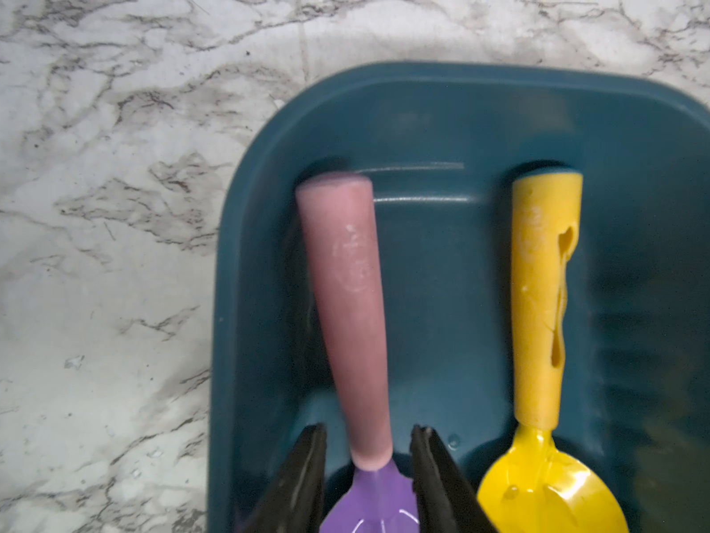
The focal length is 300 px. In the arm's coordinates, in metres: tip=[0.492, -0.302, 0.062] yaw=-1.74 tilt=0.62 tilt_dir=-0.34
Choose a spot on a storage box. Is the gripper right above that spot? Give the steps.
Storage box: pixel (443, 116)
Where the gripper would land: (362, 427)
Error right in the picture: about 0.023 m
Error up in the picture: about 0.096 m
Picture right, in the arm's axes = (cos(yaw), sin(yaw)) = (cos(-1.74), sin(-1.74)) = (-0.168, -0.986)
Picture up, in the arm's axes = (-sin(yaw), cos(yaw)) = (0.986, -0.168)
Move = error right * picture right + error up * picture up = 0.023 * (-0.168, -0.986) + 0.096 * (0.986, -0.168) = (0.091, -0.039) m
New position = tip + move = (0.492, -0.302) + (0.091, -0.039) = (0.583, -0.341) m
Distance to move = sqrt(0.091^2 + (-0.039)^2) = 0.099 m
Lined up (within 0.02 m)? 0.099 >= 0.02, so no
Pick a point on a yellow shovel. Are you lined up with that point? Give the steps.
Yellow shovel: pixel (541, 300)
Where the gripper would land: (362, 427)
Error right in the picture: about 0.073 m
Error up in the picture: about 0.043 m
Picture right, in the arm's axes = (cos(yaw), sin(yaw)) = (cos(-1.74), sin(-1.74)) = (-0.168, -0.986)
Picture up, in the arm's axes = (-sin(yaw), cos(yaw)) = (0.986, -0.168)
Move = error right * picture right + error up * picture up = 0.073 * (-0.168, -0.986) + 0.043 * (0.986, -0.168) = (0.030, -0.079) m
New position = tip + move = (0.492, -0.302) + (0.030, -0.079) = (0.522, -0.381) m
Distance to move = sqrt(0.030^2 + (-0.079)^2) = 0.085 m
Lined up (within 0.02 m)? 0.085 >= 0.02, so no
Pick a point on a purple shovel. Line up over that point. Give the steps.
Purple shovel: pixel (352, 300)
Where the gripper would land: (362, 427)
Error right in the picture: about -0.006 m
Error up in the picture: about 0.042 m
Picture right, in the arm's axes = (cos(yaw), sin(yaw)) = (cos(-1.74), sin(-1.74)) = (-0.168, -0.986)
Picture up, in the arm's axes = (-sin(yaw), cos(yaw)) = (0.986, -0.168)
Move = error right * picture right + error up * picture up = -0.006 * (-0.168, -0.986) + 0.042 * (0.986, -0.168) = (0.042, -0.001) m
New position = tip + move = (0.492, -0.302) + (0.042, -0.001) = (0.534, -0.303) m
Distance to move = sqrt(0.042^2 + (-0.001)^2) = 0.042 m
Already lined up (within 0.02 m)? 0.042 >= 0.02, so no
